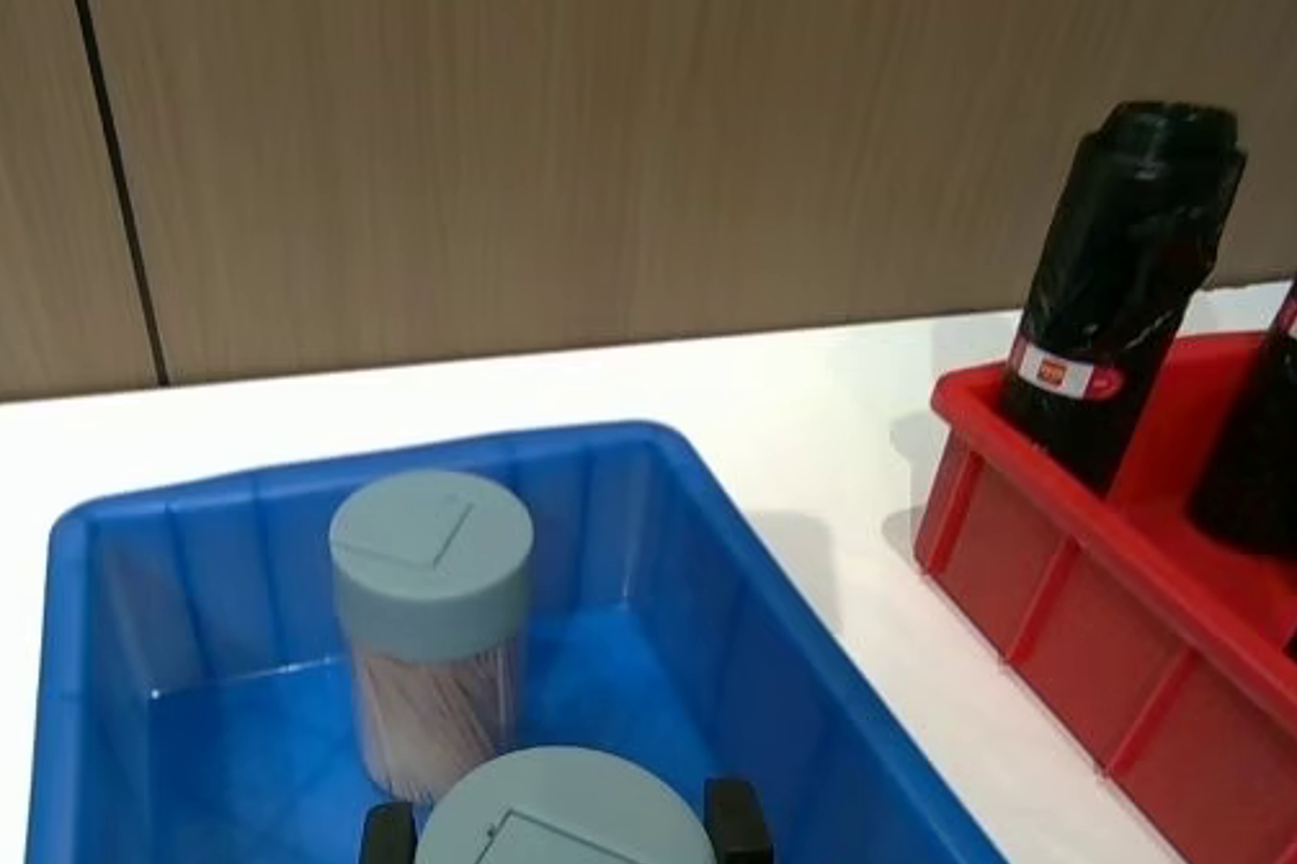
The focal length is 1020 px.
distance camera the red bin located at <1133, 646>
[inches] 11.0 in.
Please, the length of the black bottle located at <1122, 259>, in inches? 4.1 in.
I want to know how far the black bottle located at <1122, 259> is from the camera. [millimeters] 272 mm.
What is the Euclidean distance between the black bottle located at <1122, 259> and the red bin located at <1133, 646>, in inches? 4.2 in.
